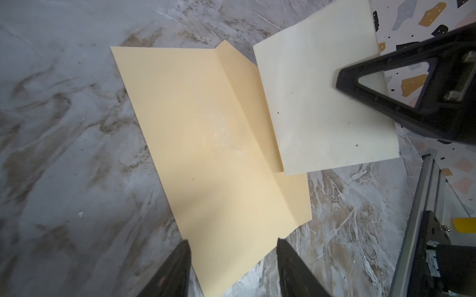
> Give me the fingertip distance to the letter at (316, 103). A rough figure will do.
14 cm
